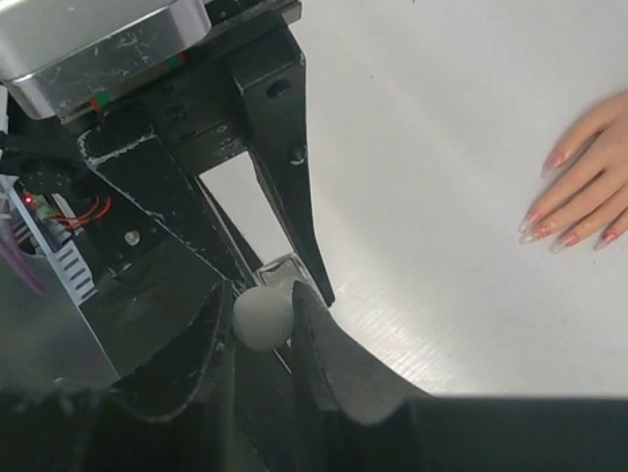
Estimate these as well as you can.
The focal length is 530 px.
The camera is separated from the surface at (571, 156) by 469 mm.
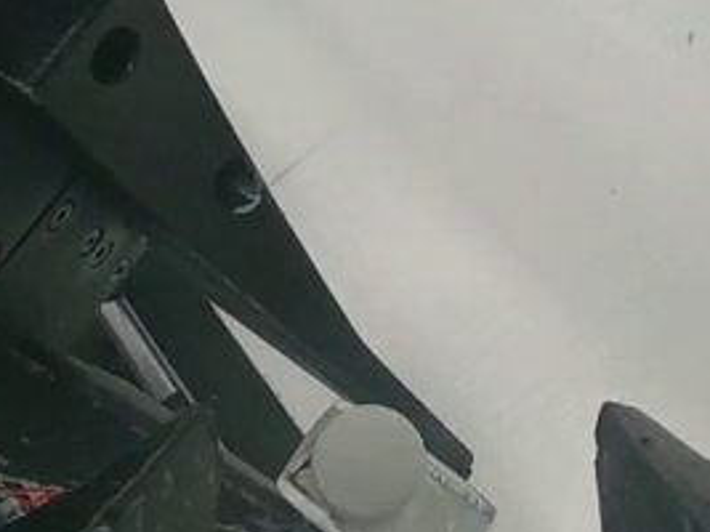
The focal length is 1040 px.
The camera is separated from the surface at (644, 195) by 489 mm.
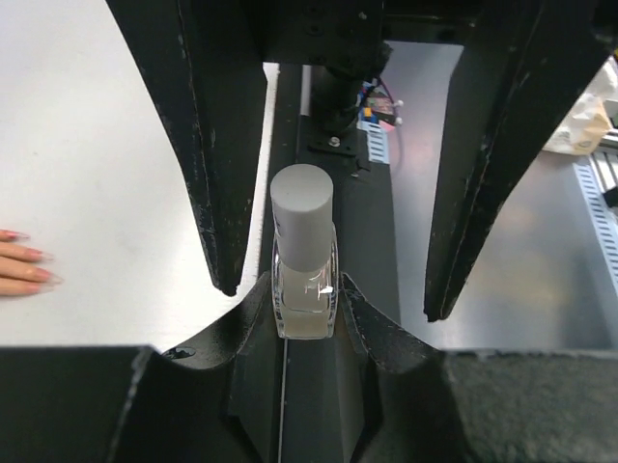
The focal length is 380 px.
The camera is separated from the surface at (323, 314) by 123 mm.
